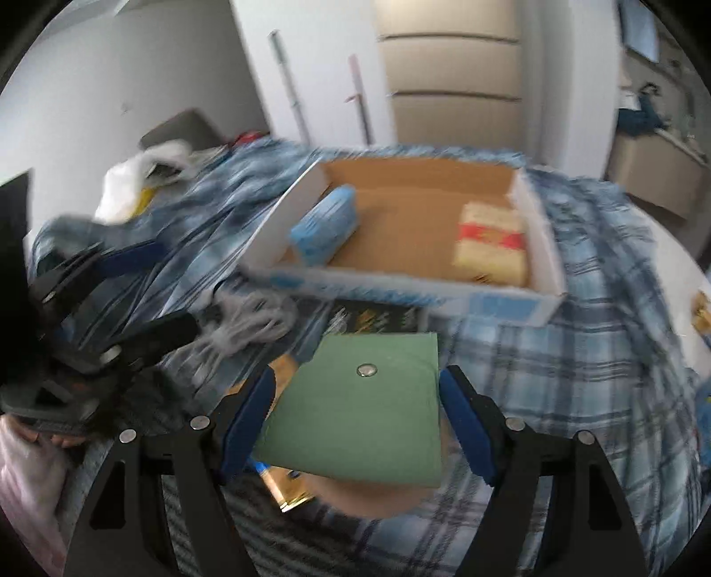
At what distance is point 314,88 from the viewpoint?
1288 mm

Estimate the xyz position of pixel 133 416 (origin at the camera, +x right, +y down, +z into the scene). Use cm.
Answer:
(-16.1, 8.8, 13.7)

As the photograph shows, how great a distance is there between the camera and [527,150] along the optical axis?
1.21 meters

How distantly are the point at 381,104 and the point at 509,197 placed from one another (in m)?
1.43

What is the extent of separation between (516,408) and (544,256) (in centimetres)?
11.5

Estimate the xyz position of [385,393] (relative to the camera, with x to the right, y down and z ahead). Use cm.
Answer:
(1.3, 4.0, 10.8)

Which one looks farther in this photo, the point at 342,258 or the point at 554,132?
the point at 554,132

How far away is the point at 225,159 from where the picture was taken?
51.4 cm

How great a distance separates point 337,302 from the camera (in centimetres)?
19.1

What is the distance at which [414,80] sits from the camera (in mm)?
775

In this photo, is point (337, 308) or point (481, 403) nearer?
point (481, 403)

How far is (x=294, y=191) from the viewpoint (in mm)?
272

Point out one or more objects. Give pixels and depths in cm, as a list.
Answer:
- green pouch [360, 409]: 10.3 cm

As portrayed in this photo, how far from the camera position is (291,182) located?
0.35 m

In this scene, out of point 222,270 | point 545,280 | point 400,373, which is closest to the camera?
point 400,373

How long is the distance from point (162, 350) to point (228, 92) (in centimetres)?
345.4

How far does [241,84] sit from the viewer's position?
2.31 meters

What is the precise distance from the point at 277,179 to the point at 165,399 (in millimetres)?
311
